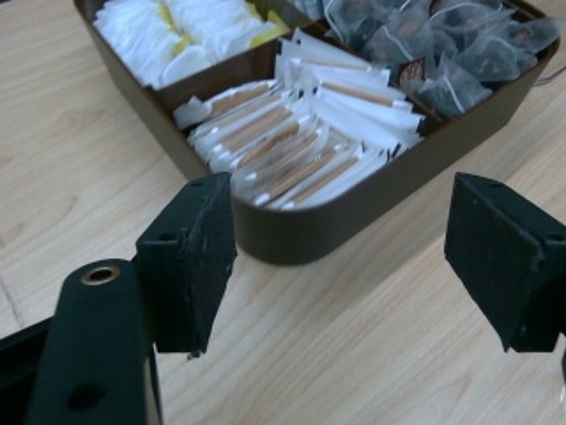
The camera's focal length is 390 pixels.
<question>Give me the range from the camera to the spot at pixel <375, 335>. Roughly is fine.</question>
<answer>Roughly 20 cm</answer>
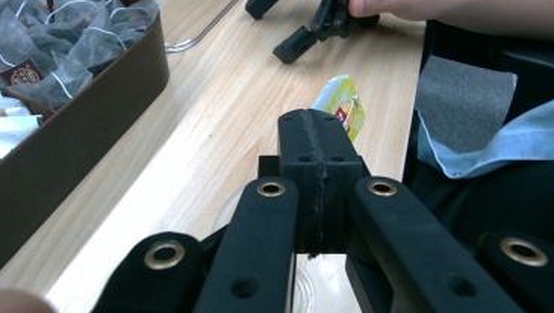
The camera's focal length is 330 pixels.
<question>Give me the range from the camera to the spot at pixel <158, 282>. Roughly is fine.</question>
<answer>Roughly 6 cm</answer>
